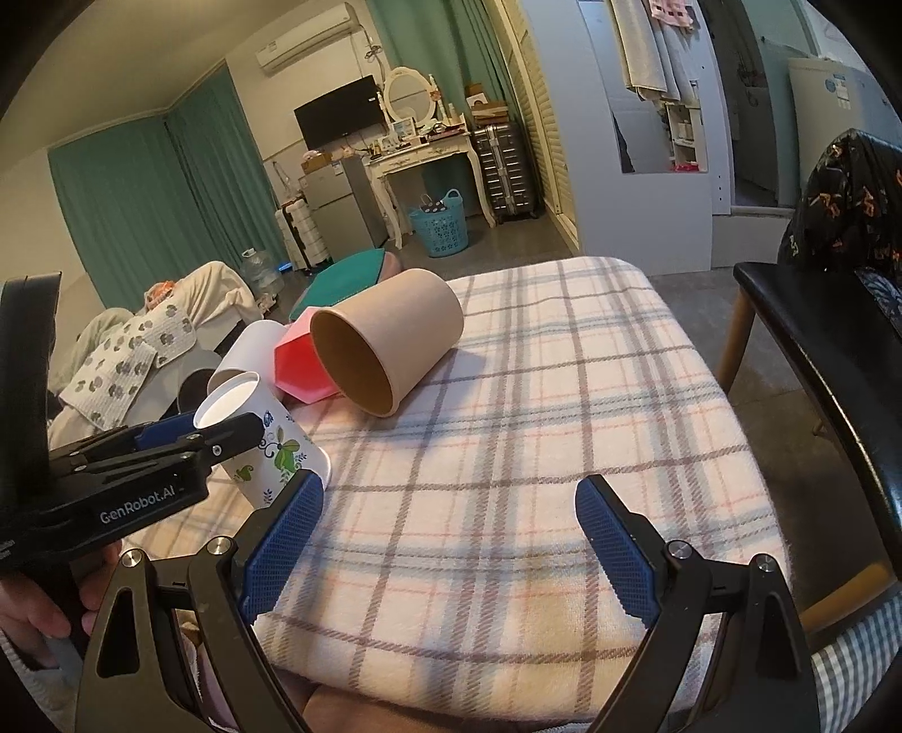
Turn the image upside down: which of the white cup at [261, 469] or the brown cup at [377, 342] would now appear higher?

the white cup

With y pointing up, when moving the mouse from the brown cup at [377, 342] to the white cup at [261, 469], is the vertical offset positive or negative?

negative

